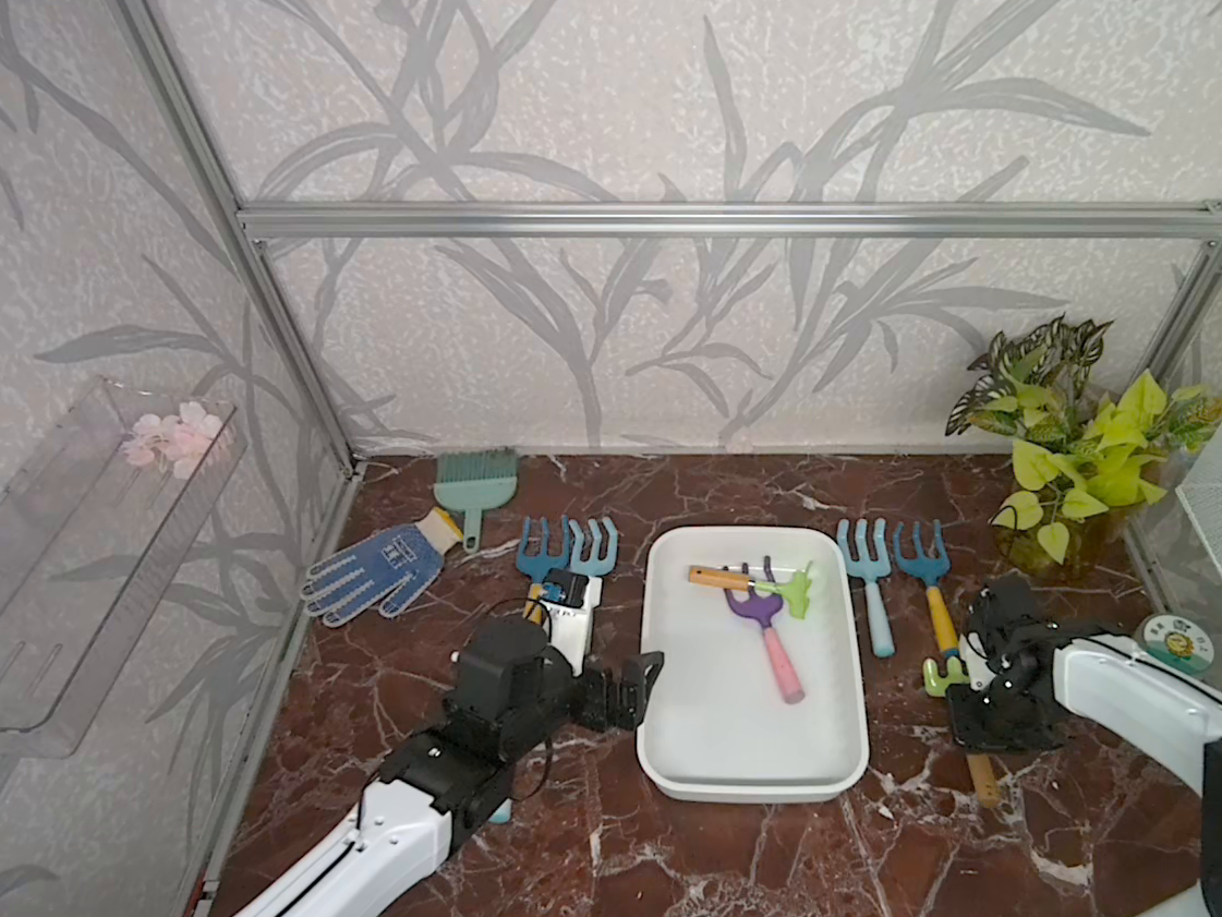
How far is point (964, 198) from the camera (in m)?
0.969
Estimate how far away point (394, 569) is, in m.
1.088
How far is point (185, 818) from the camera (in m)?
0.897
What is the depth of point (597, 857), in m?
0.853
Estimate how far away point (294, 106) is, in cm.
87.6
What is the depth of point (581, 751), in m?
0.928
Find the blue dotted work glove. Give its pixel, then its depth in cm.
(390, 563), 109.7 cm
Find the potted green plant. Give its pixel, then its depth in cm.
(1084, 457), 90.8 cm
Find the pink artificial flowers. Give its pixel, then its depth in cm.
(177, 441), 78.2 cm
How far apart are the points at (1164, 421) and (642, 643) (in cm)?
65.0
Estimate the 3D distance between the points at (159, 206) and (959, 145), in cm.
88.2
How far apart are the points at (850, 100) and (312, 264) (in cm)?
68.5
